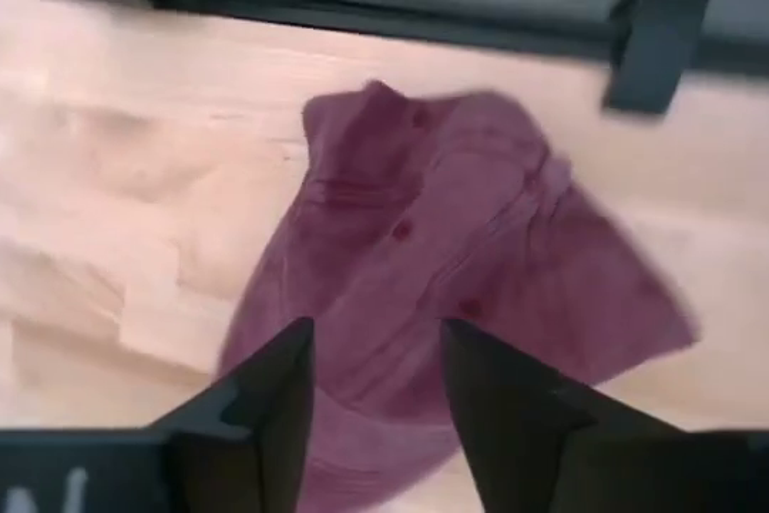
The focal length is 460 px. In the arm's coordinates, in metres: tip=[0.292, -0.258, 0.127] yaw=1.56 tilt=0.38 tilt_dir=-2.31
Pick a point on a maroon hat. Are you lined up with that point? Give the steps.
Maroon hat: pixel (442, 225)
Where the gripper would land: (424, 286)
Error right in the picture ≈ 0.007 m
Error up in the picture ≈ 0.025 m
Picture right, in the arm's axes = (cos(yaw), sin(yaw)) = (cos(1.56), sin(1.56)) = (0.011, 1.000)
Picture up, in the arm's axes = (-sin(yaw), cos(yaw)) = (-1.000, 0.011)
Move = error right * picture right + error up * picture up = 0.007 * (0.011, 1.000) + 0.025 * (-1.000, 0.011) = (-0.025, 0.007) m
Goal = tip + move = (0.292, -0.258) + (-0.025, 0.007) = (0.267, -0.251) m
Distance to move = sqrt((-0.025)^2 + 0.007^2) = 0.026 m
Lined up (within 0.02 m)? 0.026 >= 0.02, so no
